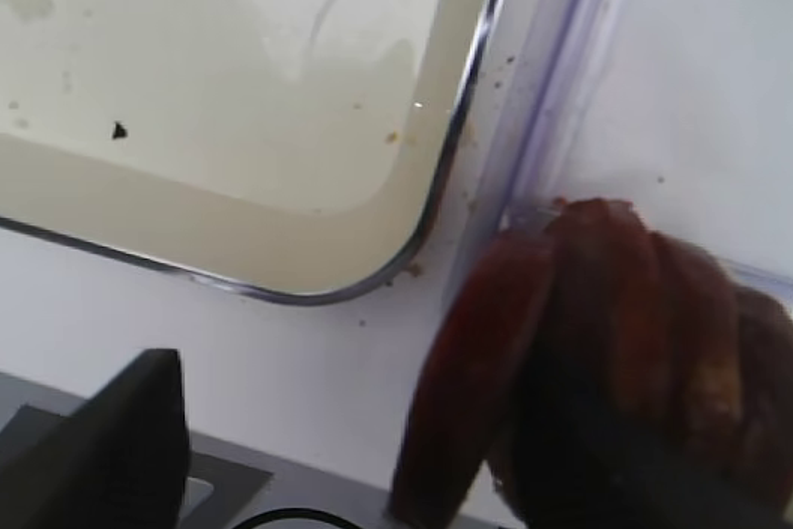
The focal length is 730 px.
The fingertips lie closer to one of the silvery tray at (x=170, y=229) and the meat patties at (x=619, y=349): the meat patties.
